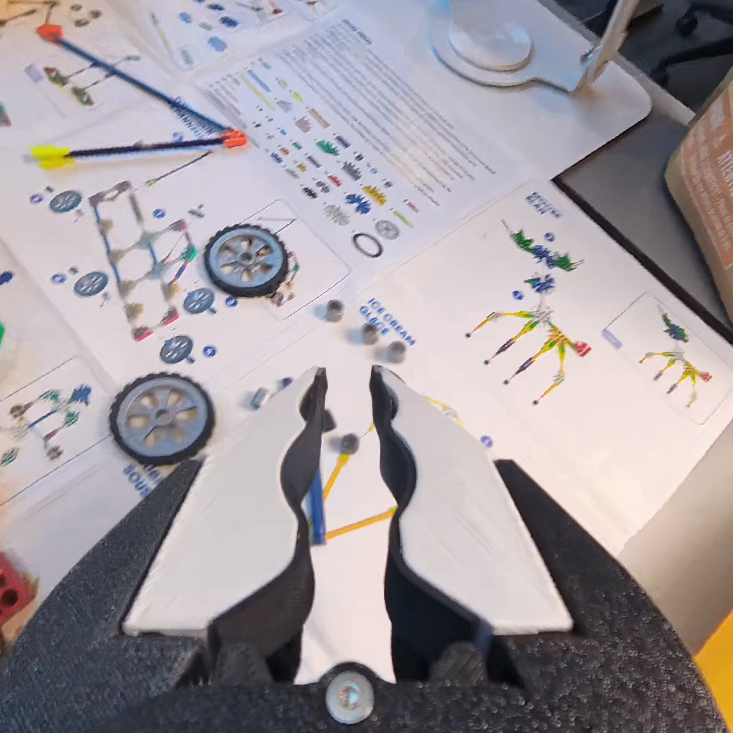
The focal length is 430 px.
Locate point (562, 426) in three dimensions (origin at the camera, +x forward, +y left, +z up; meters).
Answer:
(0.229, -0.103, -0.033)

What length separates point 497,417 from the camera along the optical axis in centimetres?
22.6

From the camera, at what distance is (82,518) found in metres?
0.176

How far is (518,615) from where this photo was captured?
0.061 m

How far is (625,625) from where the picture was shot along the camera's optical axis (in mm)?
60

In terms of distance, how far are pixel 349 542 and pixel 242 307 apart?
0.133 meters

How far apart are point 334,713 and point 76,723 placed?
1.23 inches

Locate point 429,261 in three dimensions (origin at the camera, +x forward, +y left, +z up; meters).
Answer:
(0.264, -0.036, 0.059)

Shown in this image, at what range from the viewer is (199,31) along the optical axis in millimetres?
322

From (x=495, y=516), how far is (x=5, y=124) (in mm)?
342

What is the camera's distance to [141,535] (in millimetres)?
73

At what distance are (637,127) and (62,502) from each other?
0.436 metres

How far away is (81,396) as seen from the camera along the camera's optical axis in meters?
0.201

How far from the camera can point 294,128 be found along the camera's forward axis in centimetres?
29.8

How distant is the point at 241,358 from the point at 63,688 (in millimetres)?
179

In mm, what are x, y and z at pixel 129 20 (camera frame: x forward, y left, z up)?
(316, 159, 227)

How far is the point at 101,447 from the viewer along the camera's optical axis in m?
0.191
